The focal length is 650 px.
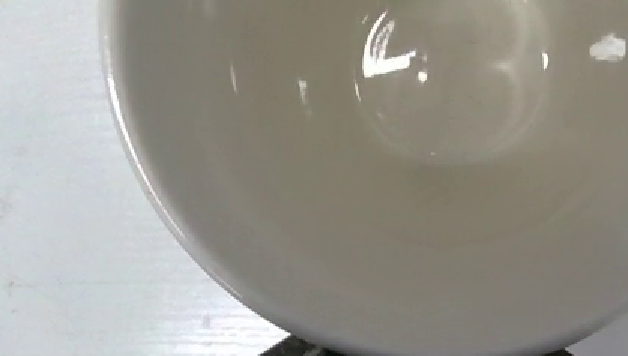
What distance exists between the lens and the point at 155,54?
0.301ft

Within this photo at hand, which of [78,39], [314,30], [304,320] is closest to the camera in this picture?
[304,320]

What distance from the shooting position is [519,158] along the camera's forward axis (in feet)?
0.374

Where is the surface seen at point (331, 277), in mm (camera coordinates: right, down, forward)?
(3, 14, 92)

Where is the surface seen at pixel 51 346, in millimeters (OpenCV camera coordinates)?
(-82, 54, 223)

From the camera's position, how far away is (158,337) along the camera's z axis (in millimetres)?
214

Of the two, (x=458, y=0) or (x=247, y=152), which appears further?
(x=458, y=0)

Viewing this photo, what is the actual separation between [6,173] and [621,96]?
18.5 centimetres

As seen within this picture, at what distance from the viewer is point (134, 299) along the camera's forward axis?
0.214 m

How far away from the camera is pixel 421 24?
0.128 m

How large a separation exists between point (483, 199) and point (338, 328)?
41 mm

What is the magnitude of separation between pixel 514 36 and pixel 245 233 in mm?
67

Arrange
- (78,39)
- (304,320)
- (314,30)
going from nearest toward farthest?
(304,320), (314,30), (78,39)

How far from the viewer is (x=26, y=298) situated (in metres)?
0.222

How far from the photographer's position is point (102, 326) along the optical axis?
0.217 metres

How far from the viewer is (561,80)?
113 mm

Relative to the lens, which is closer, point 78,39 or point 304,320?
point 304,320

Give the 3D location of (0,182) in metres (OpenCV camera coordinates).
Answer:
(-0.094, 0.002, 0.218)

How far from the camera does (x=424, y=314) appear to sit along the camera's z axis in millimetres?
86

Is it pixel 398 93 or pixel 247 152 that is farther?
pixel 398 93

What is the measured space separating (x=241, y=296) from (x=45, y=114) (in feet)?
0.490

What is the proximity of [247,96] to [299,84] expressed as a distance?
1.3 centimetres

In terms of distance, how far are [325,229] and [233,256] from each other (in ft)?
0.058
